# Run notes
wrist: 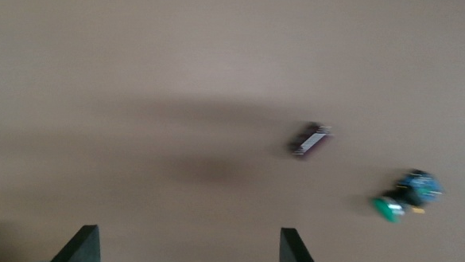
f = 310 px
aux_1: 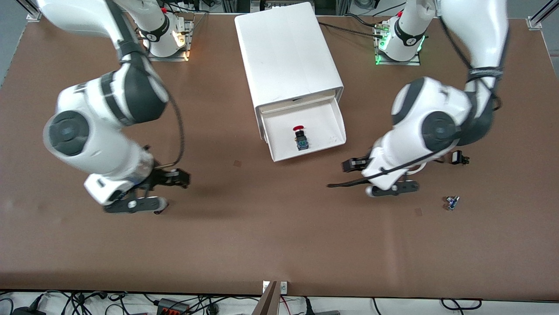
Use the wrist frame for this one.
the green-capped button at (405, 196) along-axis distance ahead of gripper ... 236 millimetres
